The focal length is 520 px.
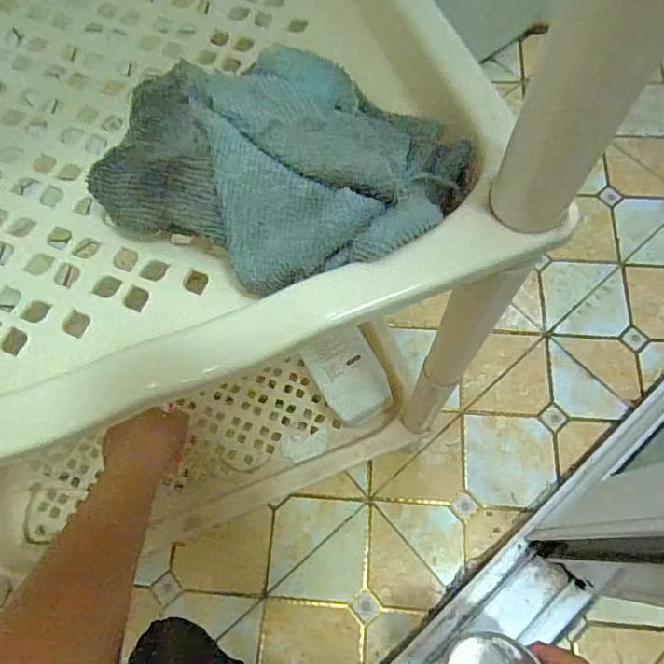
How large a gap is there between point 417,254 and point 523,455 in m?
0.49

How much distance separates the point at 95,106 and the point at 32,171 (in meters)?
0.04

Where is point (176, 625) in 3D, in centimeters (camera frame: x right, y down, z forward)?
(-10.6, 20.0, 35.4)

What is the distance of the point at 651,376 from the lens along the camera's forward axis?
62.9 centimetres

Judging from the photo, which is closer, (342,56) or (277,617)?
(342,56)

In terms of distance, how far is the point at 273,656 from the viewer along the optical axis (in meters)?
0.54

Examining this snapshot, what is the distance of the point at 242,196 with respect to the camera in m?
0.18

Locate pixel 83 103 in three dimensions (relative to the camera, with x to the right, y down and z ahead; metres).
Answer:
(-0.122, -0.111, 0.255)

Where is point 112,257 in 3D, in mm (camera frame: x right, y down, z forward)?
(-92, -31, 217)

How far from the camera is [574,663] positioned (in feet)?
1.18

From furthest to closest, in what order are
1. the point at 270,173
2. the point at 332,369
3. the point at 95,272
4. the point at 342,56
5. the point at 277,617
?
the point at 277,617 → the point at 332,369 → the point at 342,56 → the point at 95,272 → the point at 270,173

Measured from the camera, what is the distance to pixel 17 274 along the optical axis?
8.53 inches

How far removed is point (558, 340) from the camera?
0.65 meters

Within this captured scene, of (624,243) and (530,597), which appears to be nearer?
(530,597)

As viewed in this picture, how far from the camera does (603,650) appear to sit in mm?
529

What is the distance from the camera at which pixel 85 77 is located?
0.26 metres

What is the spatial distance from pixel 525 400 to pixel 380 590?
274 mm

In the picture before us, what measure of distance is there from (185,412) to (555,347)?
17.75 inches

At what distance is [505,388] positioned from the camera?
2.068 feet

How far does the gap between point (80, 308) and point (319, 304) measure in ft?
0.33

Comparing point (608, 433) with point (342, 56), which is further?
point (608, 433)

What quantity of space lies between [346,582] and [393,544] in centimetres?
6.5

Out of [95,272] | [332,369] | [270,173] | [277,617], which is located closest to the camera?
[270,173]
